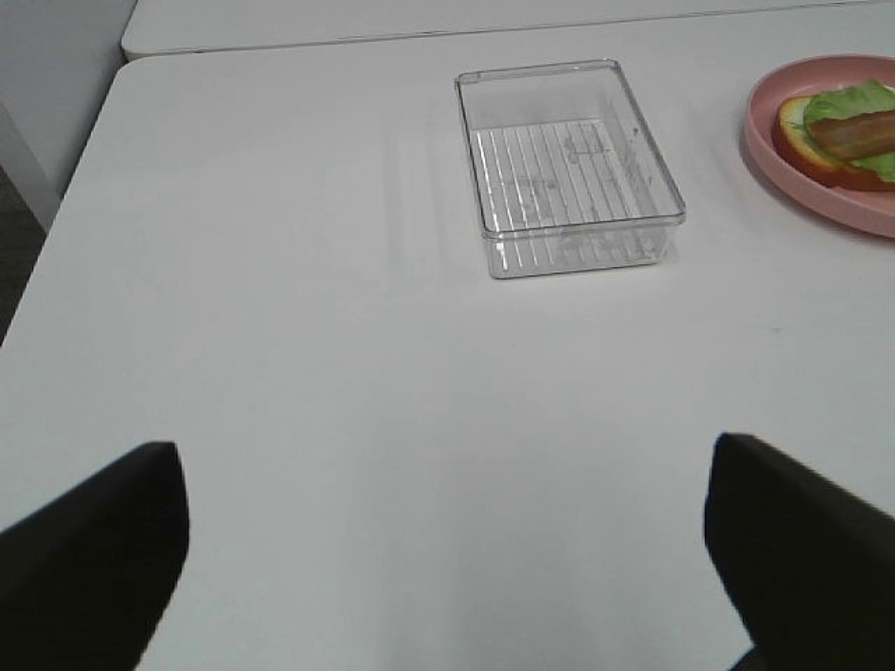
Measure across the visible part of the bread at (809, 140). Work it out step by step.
Actual size ≈ 9.1 cm
Edge pixels: (778, 109), (857, 189)
Size in the image = √((857 - 778)² + (189 - 109)²) = 112 px
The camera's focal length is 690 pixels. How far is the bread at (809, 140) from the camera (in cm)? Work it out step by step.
Distance from the camera = focal length · actual size / size in the image = 690 · 9.1 / 112 = 56.1 cm
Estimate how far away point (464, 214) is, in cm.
52.4
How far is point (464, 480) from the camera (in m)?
0.384
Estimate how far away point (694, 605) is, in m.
0.338
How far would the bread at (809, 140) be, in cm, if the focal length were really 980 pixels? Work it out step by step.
Distance from the camera = focal length · actual size / size in the image = 980 · 9.1 / 112 = 79.6 cm
